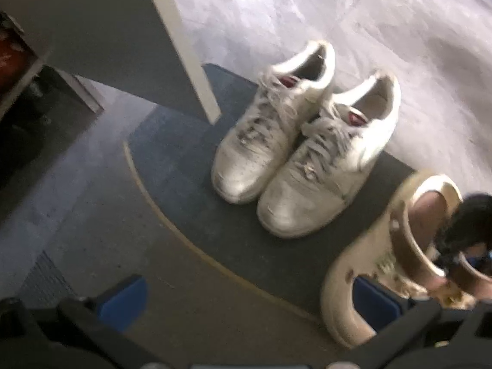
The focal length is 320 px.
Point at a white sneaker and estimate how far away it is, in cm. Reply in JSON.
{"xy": [294, 87], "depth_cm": 42.5}
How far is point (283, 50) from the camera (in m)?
0.605
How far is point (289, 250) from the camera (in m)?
0.439
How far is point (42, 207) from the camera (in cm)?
54.6
